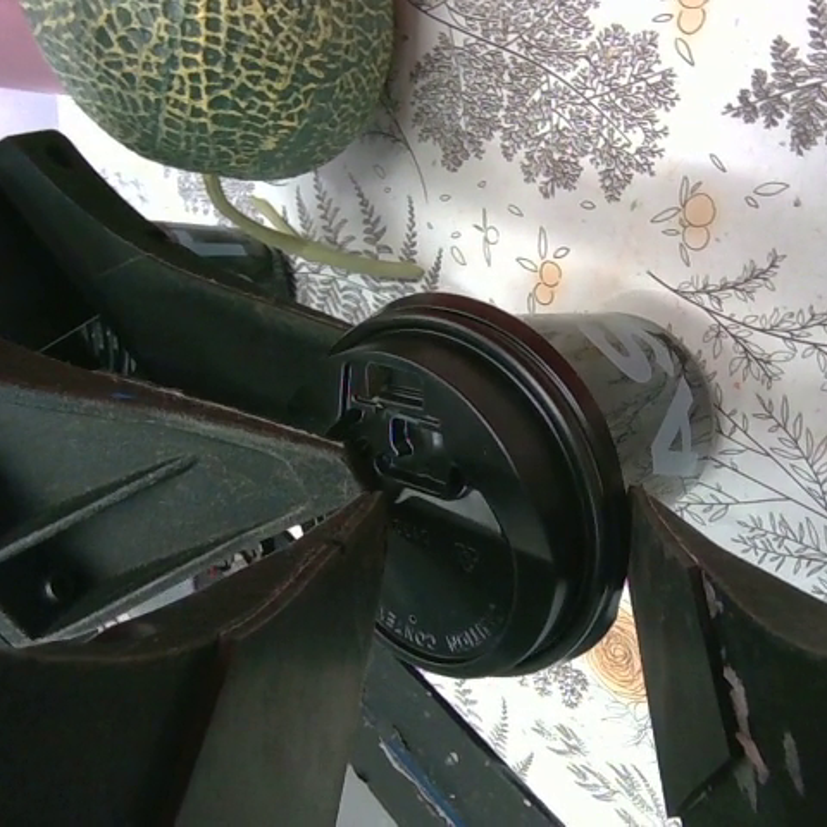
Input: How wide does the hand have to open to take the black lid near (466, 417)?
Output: 4.9 centimeters
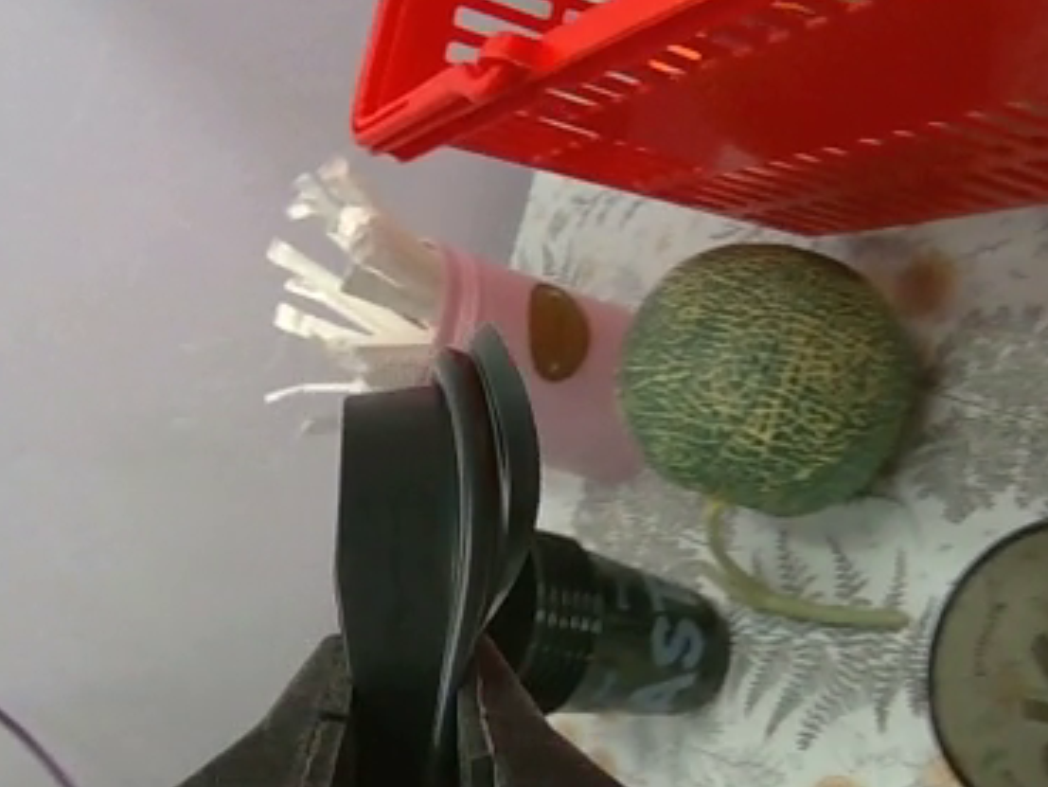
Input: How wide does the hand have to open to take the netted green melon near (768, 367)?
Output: 11.8 centimeters
